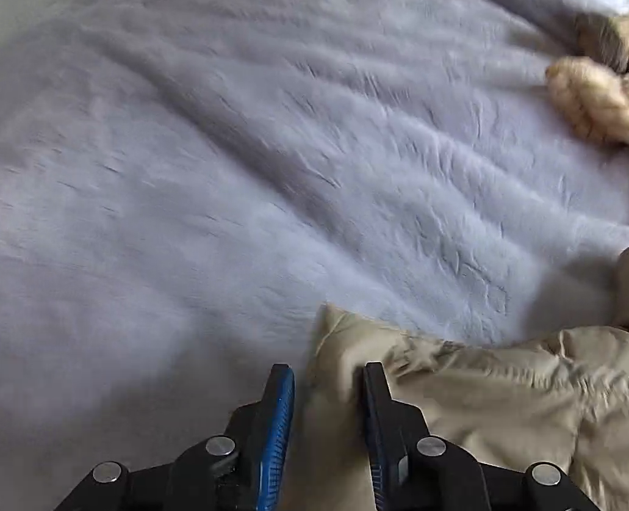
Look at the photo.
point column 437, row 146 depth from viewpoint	255 mm
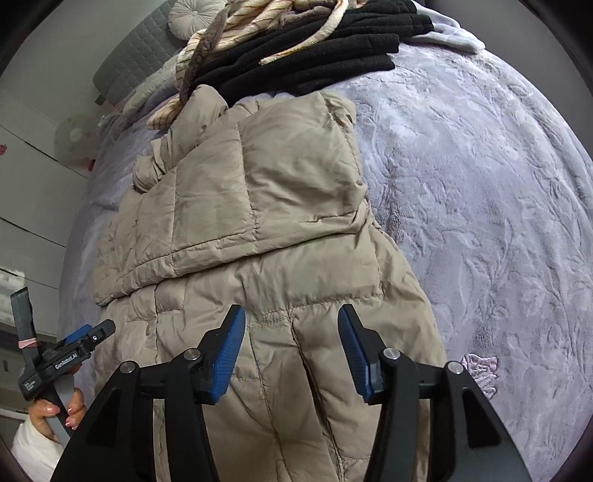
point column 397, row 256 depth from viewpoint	155 mm
